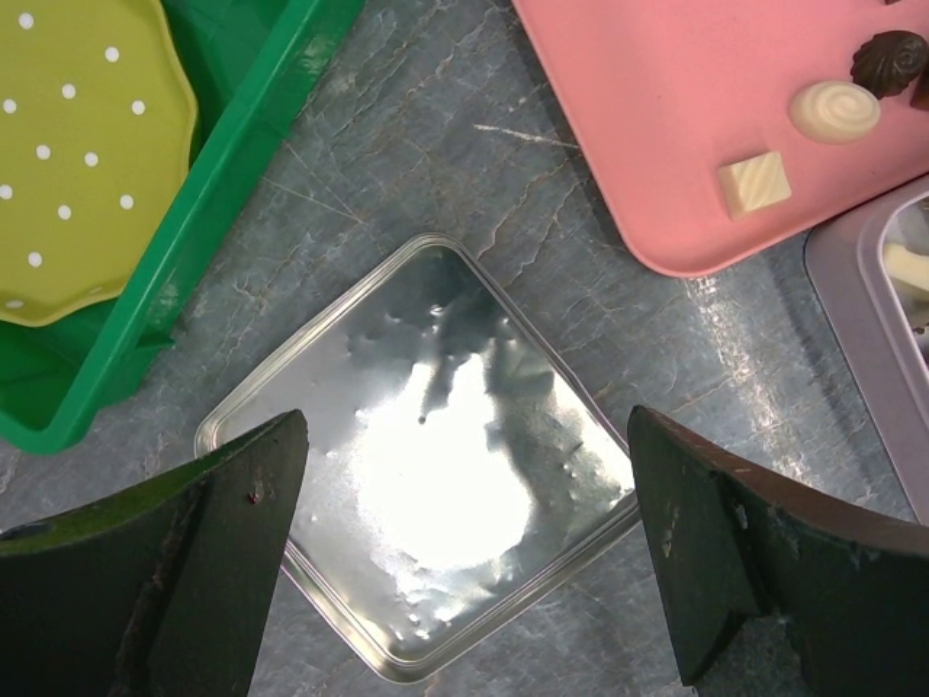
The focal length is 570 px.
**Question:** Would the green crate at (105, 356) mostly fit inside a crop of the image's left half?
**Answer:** yes

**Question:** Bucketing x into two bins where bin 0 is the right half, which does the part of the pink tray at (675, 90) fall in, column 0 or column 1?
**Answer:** column 0

